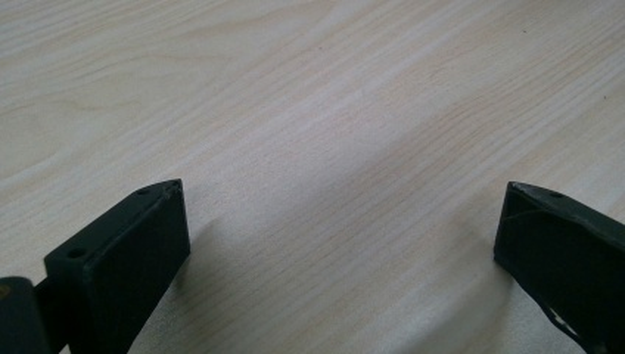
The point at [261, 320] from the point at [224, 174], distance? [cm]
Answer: 5
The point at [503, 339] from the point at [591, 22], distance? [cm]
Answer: 14
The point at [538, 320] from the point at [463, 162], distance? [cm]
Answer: 5
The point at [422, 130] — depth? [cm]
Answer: 12
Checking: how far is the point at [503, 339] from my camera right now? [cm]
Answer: 9
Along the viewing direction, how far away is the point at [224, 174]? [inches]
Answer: 4
